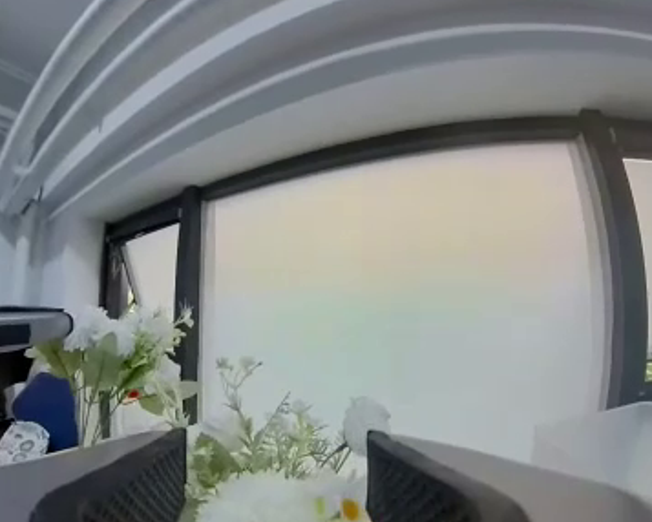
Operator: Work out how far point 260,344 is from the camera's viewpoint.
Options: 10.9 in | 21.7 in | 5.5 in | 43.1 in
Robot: 43.1 in
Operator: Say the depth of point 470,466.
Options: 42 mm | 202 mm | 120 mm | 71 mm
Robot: 71 mm
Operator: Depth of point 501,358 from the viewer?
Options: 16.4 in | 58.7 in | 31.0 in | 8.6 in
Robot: 31.0 in
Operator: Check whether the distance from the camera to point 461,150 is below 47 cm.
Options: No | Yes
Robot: No
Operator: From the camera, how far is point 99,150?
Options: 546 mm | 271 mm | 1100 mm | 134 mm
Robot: 1100 mm
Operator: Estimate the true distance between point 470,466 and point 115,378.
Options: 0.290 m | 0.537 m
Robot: 0.290 m
